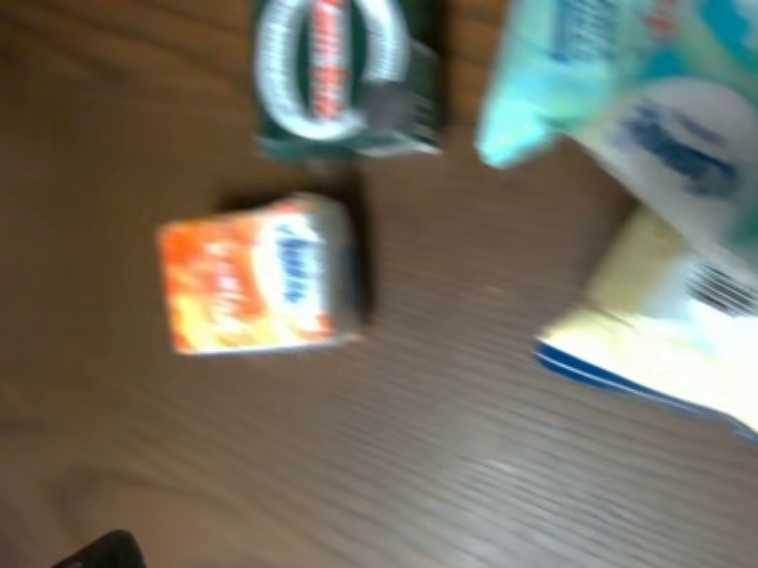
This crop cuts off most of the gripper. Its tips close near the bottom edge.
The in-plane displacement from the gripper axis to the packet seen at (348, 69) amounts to 1.2 in to the left and 2.7 in up.
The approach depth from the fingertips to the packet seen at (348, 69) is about 5.9 in.
